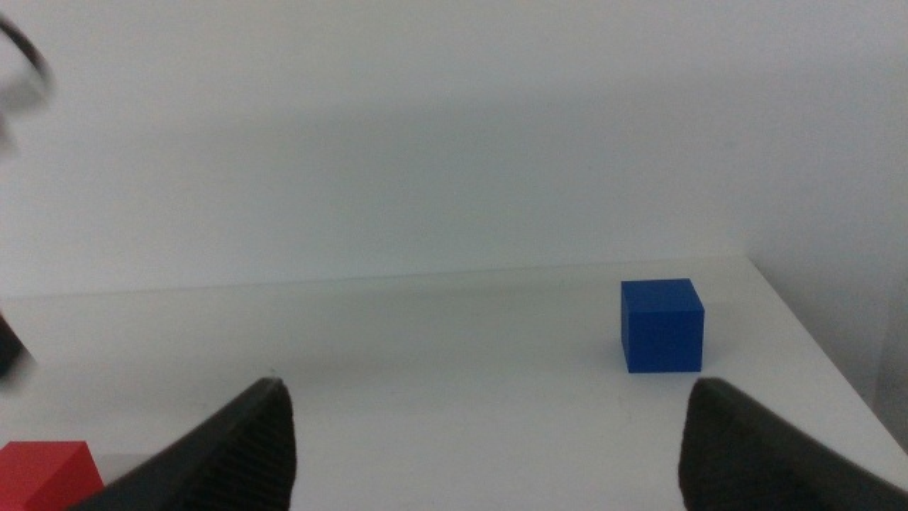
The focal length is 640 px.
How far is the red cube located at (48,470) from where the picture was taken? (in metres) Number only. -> 0.341
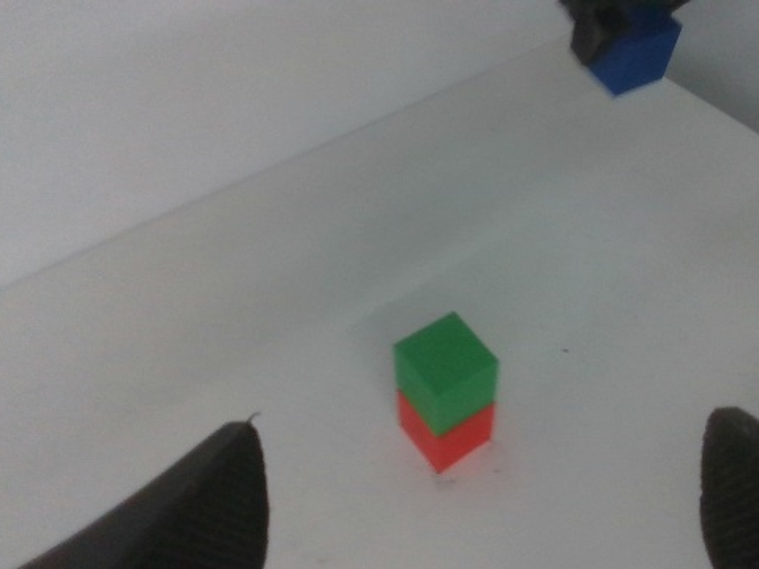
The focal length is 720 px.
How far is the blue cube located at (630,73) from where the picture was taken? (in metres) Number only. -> 0.513
